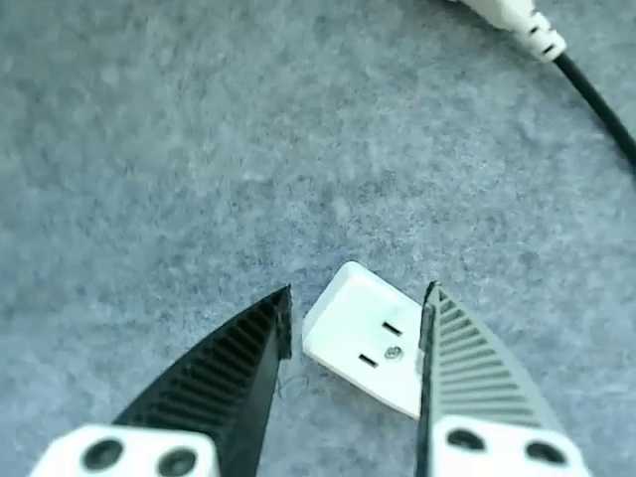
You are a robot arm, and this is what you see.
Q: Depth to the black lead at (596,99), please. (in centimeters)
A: approximately 14.2 centimeters
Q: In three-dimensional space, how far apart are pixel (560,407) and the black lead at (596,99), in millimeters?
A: approximately 100 millimeters
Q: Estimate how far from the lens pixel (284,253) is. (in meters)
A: approximately 0.154 meters
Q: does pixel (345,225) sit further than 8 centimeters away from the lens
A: yes
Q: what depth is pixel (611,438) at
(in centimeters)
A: approximately 14.5 centimeters
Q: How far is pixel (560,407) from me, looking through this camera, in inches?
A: approximately 5.8 inches
